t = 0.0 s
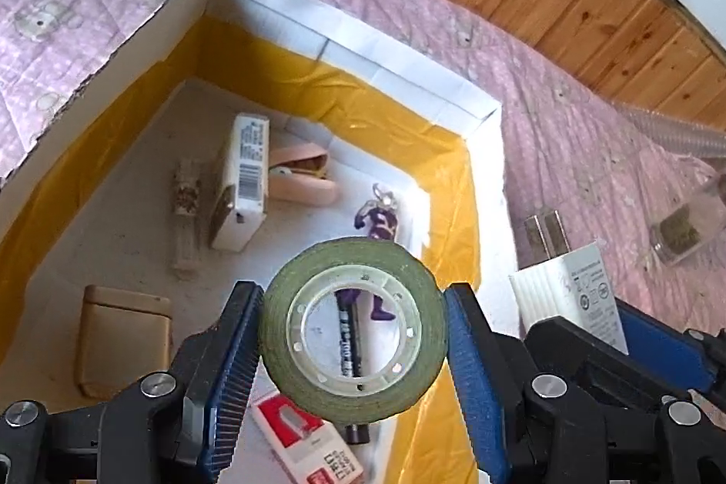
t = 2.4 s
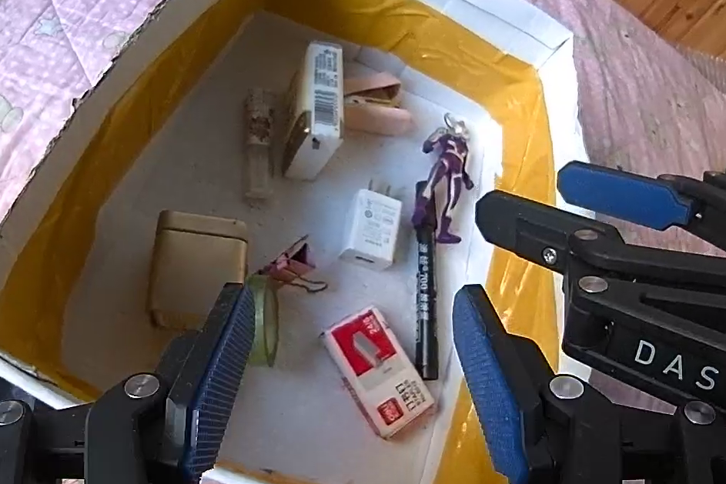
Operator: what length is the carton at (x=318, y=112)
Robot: 90 mm
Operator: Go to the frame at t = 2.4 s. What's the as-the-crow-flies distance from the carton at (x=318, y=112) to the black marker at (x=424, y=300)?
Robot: 129 mm
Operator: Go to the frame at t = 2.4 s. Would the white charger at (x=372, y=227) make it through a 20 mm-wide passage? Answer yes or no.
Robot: no
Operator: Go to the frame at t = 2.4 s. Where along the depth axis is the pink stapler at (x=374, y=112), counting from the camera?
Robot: 326 mm
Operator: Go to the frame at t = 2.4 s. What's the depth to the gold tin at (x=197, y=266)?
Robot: 212 mm
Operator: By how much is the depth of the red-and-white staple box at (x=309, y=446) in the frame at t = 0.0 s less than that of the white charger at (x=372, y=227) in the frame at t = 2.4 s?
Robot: 53 mm
